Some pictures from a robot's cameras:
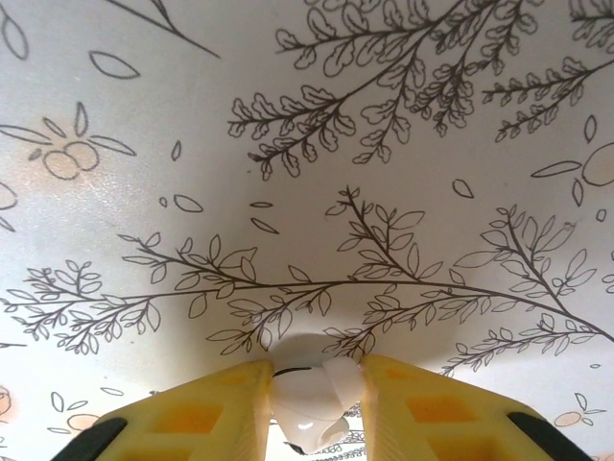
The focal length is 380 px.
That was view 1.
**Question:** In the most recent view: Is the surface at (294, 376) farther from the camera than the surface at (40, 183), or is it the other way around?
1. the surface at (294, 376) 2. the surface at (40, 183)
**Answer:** 1

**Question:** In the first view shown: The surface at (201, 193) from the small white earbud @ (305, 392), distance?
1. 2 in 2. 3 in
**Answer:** 1

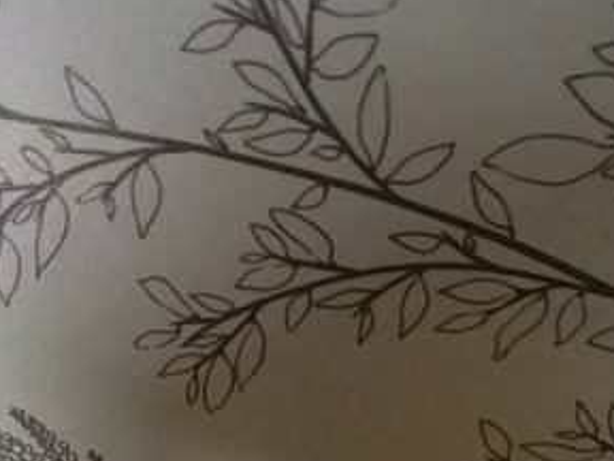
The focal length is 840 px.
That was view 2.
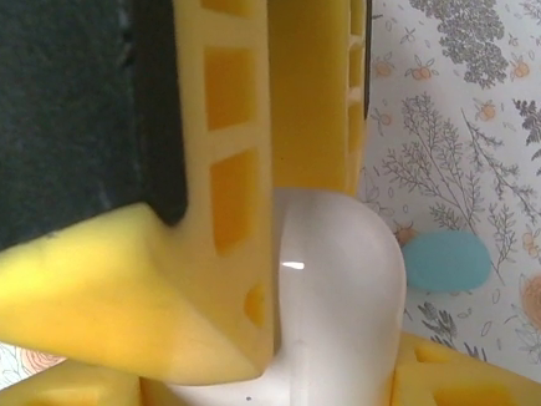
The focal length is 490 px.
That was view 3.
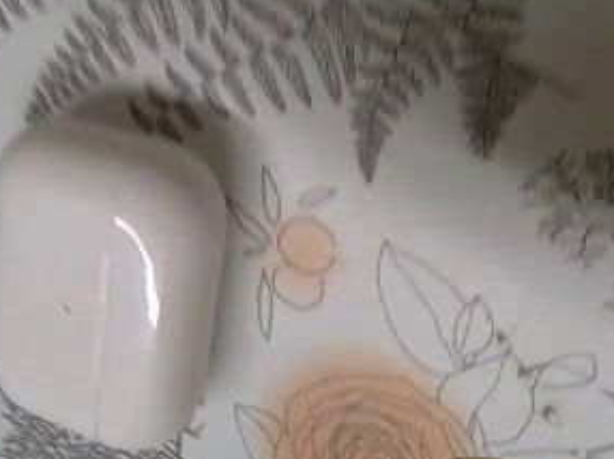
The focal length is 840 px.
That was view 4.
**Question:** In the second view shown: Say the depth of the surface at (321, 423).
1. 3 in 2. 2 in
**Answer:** 1

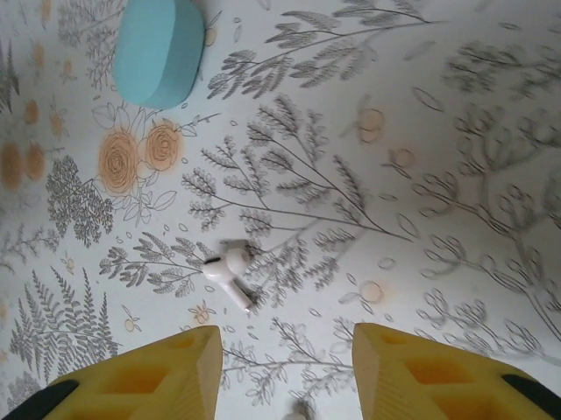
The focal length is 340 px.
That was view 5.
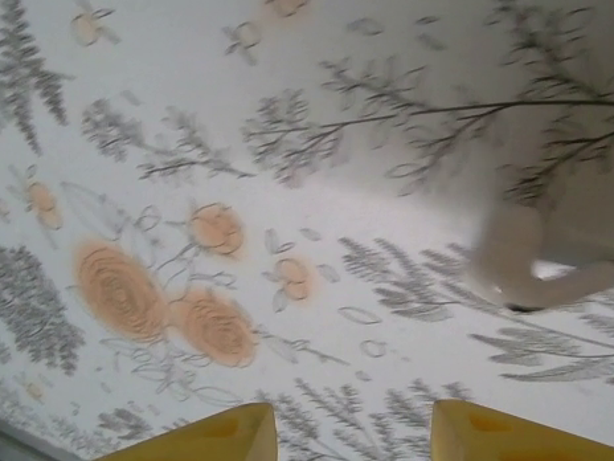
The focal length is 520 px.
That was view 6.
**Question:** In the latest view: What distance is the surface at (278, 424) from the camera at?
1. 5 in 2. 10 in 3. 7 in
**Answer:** 3

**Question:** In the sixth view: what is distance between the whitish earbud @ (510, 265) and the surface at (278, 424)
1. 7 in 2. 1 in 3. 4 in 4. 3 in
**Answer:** 3

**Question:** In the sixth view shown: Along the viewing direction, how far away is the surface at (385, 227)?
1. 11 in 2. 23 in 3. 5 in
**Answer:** 3

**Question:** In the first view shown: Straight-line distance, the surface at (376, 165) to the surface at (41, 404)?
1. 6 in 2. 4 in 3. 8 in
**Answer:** 2

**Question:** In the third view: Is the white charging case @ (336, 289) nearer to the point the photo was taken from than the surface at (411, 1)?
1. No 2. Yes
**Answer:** 2

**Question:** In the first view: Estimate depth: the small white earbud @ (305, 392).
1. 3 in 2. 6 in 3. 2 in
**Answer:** 1

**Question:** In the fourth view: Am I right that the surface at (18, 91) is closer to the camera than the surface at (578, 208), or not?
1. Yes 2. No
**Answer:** 2

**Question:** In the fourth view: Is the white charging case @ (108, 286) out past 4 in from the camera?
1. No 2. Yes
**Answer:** 2

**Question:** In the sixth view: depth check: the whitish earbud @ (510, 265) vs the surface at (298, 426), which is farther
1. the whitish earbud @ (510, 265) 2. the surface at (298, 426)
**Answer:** 2

